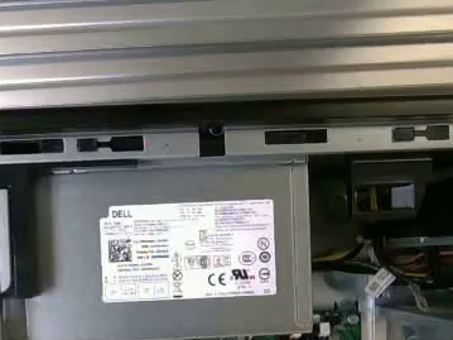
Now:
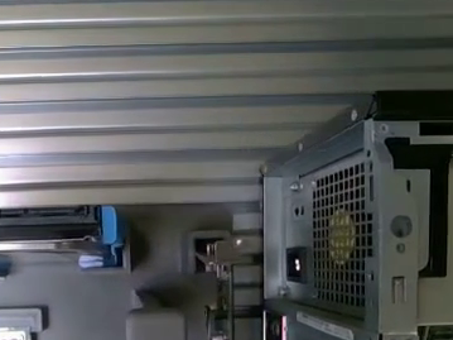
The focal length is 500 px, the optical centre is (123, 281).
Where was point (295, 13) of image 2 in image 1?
[53, 24]
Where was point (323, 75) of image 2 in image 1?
[83, 85]
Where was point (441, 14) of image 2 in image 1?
[200, 20]
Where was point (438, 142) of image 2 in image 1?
[20, 161]
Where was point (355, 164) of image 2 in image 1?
hidden
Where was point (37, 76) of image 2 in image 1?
out of view
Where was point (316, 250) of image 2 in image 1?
hidden
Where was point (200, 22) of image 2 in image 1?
out of view
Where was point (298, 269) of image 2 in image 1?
hidden
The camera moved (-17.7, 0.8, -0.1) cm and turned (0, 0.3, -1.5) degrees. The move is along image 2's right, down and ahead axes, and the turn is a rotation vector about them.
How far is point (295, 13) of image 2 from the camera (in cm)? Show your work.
Same point in image 1: (53, 24)
Lens distortion: small
Without the rotation = (53, 24) rotated by (0, -0.3, 1.5) degrees = (57, 22)
Shift in x = 57 - 295 = -238 px
Pixels from centre = 57 - 123 = -66 px
Depth = (focal length * move right - pixels from centre * move ahead) / shift = (500 * (-17.7) - (-66) * (-0.1)) / (-238) = (-8850 - 6.6) / (-238) = -8856.6 / (-238) = 37.2 cm
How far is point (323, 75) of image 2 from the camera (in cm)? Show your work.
Same point in image 1: (83, 85)
Lens distortion: small
Without the rotation = (83, 85) rotated by (0, -0.3, 1.5) degrees = (86, 84)
Shift in x = 86 - 323 = -237 px
Pixels from centre = 86 - 123 = -37 px
Depth = (focal length * move right - pixels from centre * move ahead) / shift = (500 * (-17.7) - (-37) * (-0.1)) / (-237) = (-8850 - 3.7) / (-237) = -8853.7 / (-237) = 37.4 cm
